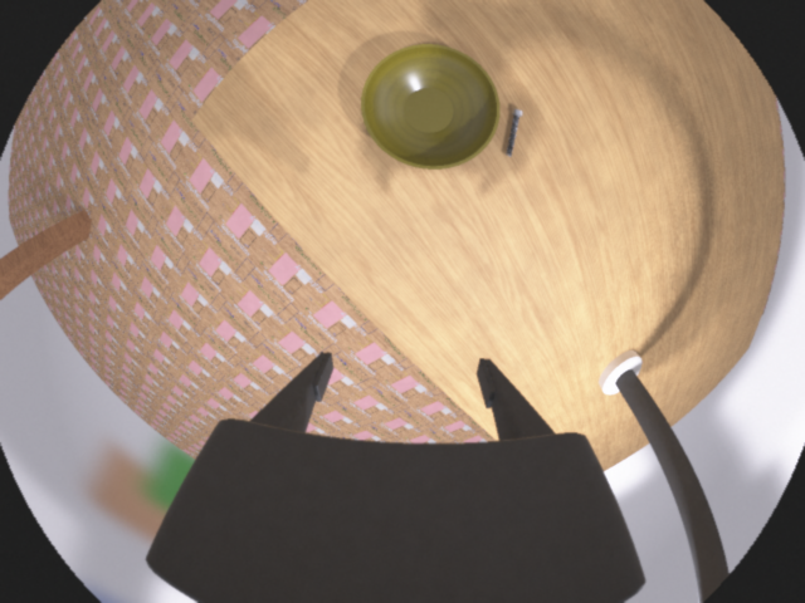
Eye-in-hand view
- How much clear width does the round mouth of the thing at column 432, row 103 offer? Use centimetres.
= 10
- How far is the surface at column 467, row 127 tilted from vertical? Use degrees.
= 55
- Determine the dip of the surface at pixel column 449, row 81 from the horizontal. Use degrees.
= 33
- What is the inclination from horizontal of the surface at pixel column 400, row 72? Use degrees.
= 40
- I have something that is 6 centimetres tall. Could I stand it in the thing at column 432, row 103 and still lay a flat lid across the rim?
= No
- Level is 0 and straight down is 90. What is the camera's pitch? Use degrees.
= 59
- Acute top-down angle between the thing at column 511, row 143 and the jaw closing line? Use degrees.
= 82
